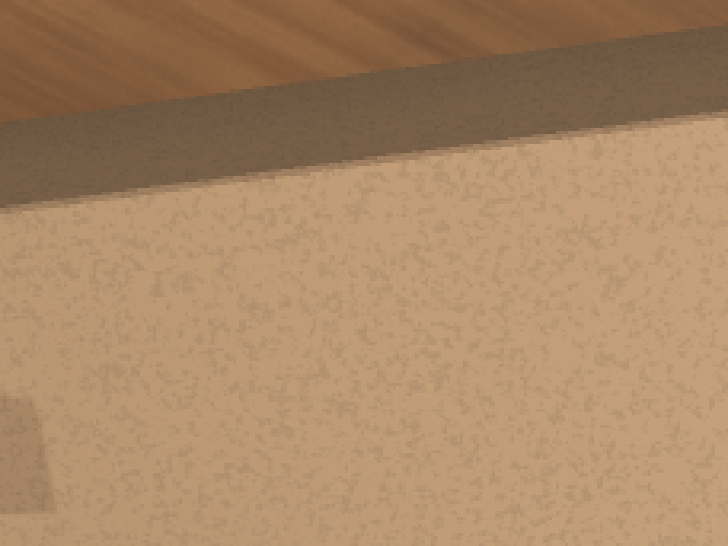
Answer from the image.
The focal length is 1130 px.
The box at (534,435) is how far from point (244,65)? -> The actual distance between point (244,65) and the box at (534,435) is close to 0.104 metres.
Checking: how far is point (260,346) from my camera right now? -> The z-distance from the camera to point (260,346) is 0.166 metres.
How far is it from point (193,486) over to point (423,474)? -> The distance from point (193,486) to point (423,474) is 0.035 metres.
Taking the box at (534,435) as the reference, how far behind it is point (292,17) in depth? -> The extra depth of point (292,17) over the box at (534,435) is 0.059 metres.
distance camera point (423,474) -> Point (423,474) appears at a camera distance of 0.171 metres.
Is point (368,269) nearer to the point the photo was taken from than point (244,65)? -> Yes.
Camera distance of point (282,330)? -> From the viewpoint of this photo, point (282,330) is 0.165 metres away.
